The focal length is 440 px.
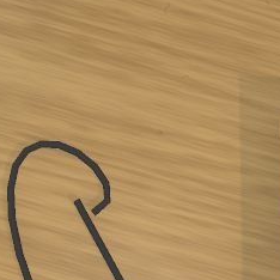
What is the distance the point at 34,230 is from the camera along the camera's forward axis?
0.724 ft

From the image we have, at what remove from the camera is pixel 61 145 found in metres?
0.227

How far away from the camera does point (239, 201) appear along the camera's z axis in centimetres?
23.2

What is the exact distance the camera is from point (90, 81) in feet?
0.786

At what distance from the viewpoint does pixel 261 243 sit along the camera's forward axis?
0.750 ft

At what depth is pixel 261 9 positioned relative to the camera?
25.6 centimetres

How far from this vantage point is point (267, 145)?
240 mm
